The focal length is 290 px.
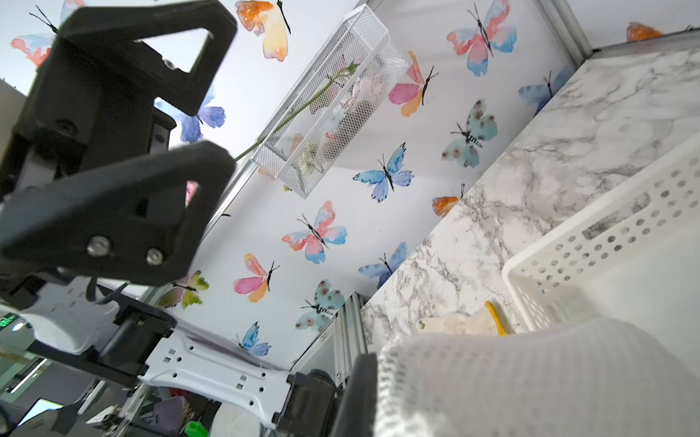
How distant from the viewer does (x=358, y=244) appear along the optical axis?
71.6cm

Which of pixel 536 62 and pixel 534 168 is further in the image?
pixel 536 62

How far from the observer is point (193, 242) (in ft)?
0.413

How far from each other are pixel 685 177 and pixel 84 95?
462mm

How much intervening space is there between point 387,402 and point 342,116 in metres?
0.418

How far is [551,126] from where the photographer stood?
0.507 metres

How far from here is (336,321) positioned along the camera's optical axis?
29.55 inches

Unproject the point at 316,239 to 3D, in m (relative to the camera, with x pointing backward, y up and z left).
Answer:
(-0.702, -0.047, 0.079)

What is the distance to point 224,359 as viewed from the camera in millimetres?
423

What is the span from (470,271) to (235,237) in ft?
1.668

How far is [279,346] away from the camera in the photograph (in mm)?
790

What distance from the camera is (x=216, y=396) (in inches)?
15.93

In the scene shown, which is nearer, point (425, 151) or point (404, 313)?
point (404, 313)

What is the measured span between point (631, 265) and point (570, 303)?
0.237 ft

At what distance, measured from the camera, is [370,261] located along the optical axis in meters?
0.736

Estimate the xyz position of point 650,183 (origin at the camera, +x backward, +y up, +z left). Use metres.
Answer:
(-0.258, 0.032, -0.296)

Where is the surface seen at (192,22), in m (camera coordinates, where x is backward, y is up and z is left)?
(-0.137, 0.086, 0.074)

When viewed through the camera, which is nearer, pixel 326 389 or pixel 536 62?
pixel 326 389

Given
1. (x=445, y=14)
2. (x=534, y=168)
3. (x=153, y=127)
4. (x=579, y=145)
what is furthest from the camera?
(x=445, y=14)

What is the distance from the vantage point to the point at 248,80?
0.568 meters

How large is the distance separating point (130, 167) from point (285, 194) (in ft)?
1.856

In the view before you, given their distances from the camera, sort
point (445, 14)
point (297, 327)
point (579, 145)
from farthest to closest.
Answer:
1. point (297, 327)
2. point (445, 14)
3. point (579, 145)

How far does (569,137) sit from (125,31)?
1.907 ft
